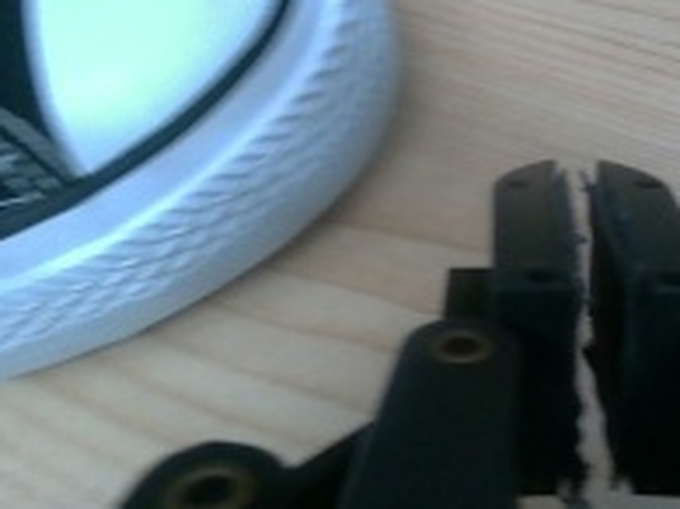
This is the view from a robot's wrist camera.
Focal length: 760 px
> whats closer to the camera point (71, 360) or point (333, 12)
point (333, 12)
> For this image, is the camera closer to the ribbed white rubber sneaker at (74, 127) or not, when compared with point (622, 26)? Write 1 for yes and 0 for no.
1
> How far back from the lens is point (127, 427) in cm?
14.1
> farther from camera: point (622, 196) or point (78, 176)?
point (78, 176)
